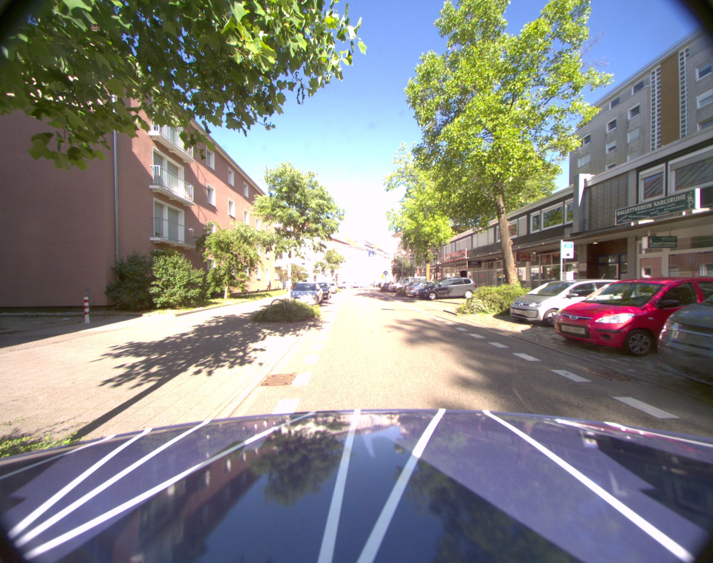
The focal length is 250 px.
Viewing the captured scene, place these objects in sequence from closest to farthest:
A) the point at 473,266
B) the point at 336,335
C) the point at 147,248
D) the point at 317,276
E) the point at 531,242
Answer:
the point at 336,335
the point at 147,248
the point at 531,242
the point at 473,266
the point at 317,276

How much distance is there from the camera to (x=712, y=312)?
359 cm

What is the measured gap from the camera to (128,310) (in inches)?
426

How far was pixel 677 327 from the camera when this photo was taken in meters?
3.57

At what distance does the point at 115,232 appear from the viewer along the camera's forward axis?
11213mm

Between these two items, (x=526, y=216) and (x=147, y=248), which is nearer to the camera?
(x=147, y=248)

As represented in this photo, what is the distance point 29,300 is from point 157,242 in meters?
5.15

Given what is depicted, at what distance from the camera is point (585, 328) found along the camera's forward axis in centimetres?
539

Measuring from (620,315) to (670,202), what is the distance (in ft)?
27.6

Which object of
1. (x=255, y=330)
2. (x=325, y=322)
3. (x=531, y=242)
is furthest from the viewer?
(x=531, y=242)

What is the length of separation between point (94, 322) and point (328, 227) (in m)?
10.0

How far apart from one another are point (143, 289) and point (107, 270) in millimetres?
1921

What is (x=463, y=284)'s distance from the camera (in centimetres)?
1970

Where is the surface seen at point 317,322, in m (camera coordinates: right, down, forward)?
(-1.69, 1.59, 10.37)

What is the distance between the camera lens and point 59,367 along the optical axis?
4.84m

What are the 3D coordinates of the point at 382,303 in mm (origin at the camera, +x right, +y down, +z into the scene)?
(1780, 1352, 17971)

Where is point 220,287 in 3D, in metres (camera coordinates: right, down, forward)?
(-9.59, 0.20, 17.44)

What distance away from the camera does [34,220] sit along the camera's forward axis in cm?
1069

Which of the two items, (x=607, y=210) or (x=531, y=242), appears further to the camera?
(x=531, y=242)

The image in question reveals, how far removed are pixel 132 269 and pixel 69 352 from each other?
6350 millimetres

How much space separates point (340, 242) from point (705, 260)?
191 ft

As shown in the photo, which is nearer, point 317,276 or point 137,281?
point 137,281

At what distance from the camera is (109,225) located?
1104 cm
